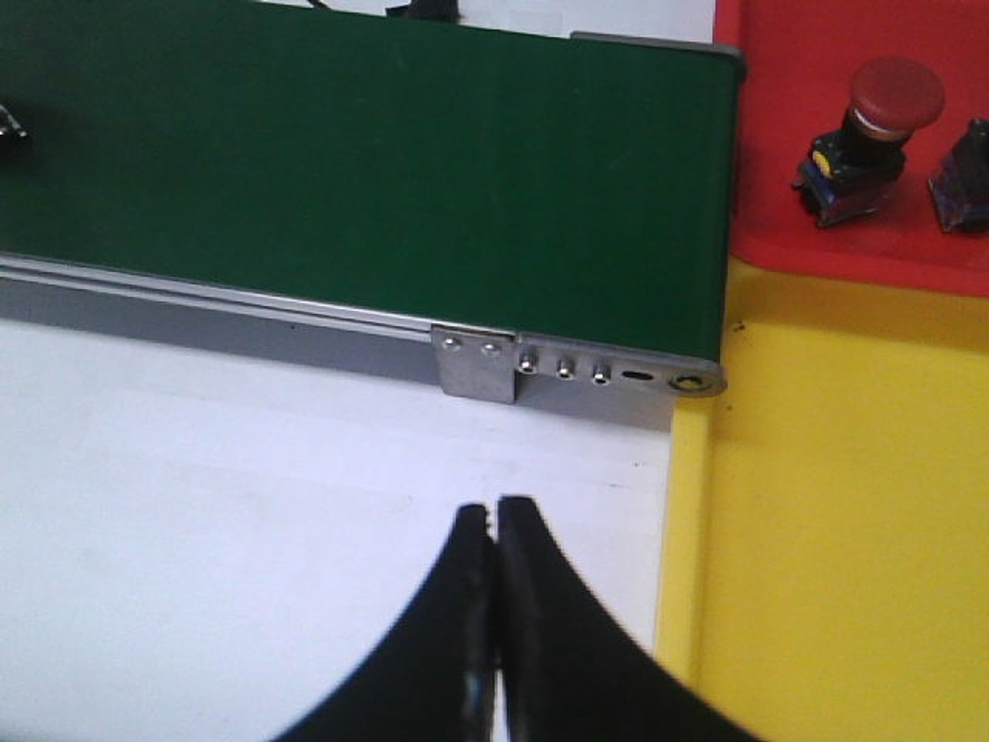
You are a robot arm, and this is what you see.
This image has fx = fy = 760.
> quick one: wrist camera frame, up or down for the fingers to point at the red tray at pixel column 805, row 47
Move up in the image.
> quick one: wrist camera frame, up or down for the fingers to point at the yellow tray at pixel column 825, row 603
Move down in the image.
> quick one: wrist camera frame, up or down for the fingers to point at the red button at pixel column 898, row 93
Move up in the image.
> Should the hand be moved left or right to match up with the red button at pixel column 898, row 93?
The red button at pixel column 898, row 93? right.
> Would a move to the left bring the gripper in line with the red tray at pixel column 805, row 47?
No
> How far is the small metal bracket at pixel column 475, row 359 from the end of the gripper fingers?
0.193 m, roughly.
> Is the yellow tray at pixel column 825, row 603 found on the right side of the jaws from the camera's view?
Yes
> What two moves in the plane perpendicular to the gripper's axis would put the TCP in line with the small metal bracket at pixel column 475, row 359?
The gripper should go 0.010 m to the left and 0.039 m down.
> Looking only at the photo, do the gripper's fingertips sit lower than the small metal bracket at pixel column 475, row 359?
Yes.
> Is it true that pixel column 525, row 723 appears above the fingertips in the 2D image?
No.
